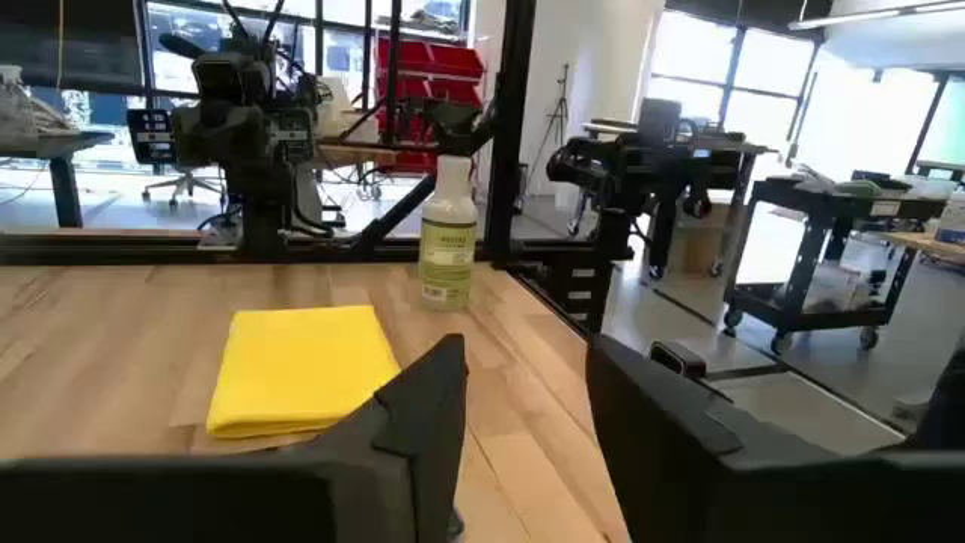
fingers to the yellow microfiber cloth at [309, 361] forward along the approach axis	30.0 cm
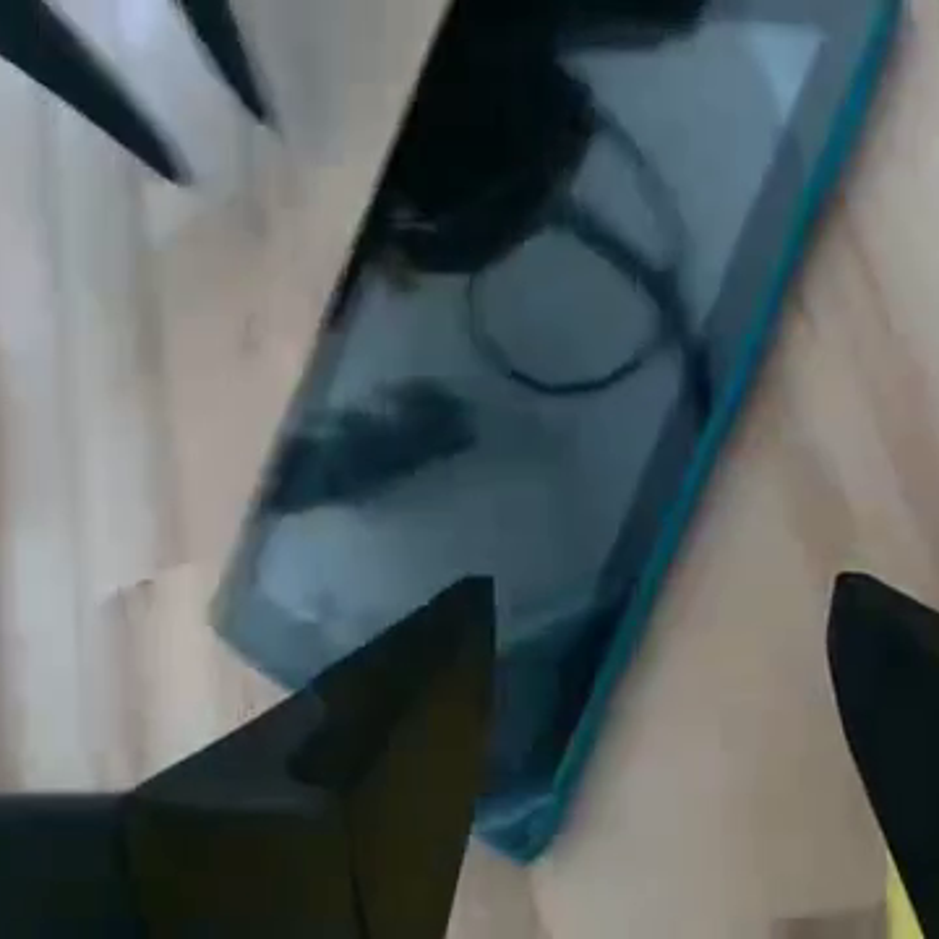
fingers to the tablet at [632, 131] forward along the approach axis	9.4 cm
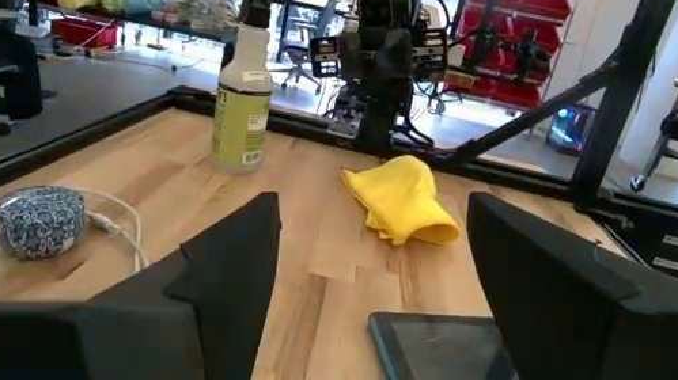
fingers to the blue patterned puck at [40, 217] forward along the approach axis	20.9 cm
